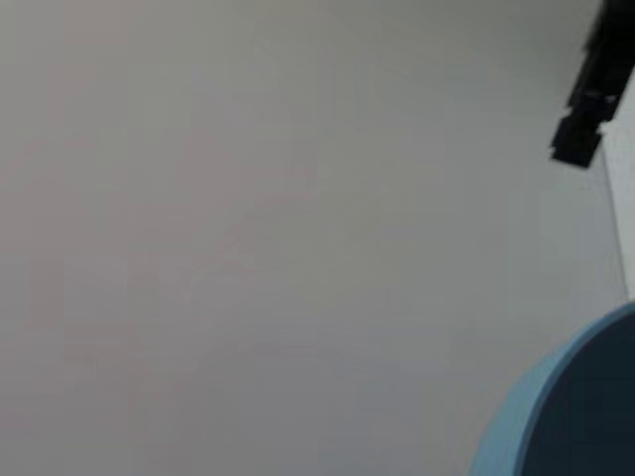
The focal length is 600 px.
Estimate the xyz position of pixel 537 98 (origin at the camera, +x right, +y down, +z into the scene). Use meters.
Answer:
(0.239, -0.150, 0.644)

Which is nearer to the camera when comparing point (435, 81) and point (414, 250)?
point (414, 250)

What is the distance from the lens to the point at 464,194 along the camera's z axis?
0.548 metres

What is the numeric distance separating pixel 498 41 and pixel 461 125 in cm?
14.2

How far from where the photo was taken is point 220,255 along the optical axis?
0.449 metres

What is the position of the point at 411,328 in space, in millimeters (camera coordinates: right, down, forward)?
(77, 68, 465)

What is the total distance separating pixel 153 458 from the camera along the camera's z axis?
36.7cm

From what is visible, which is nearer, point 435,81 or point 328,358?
point 328,358

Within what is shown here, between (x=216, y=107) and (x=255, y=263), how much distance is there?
14.6 centimetres

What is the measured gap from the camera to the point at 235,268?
0.447 meters

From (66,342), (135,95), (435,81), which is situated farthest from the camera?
(435,81)

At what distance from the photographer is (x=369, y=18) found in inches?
24.35

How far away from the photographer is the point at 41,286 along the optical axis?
0.399 m

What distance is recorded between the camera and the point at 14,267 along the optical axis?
1.312 feet

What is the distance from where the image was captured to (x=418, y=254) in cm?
50.0

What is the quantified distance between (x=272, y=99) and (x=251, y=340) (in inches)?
8.74

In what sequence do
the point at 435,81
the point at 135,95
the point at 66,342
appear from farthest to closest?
the point at 435,81 > the point at 135,95 > the point at 66,342

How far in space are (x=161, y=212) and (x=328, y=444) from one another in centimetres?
20.5

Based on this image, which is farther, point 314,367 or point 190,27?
point 190,27

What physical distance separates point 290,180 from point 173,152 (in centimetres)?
9.6

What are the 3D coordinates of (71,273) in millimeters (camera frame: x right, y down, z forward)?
(-160, 22, 409)

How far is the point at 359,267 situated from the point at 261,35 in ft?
0.799

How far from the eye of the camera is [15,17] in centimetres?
49.5
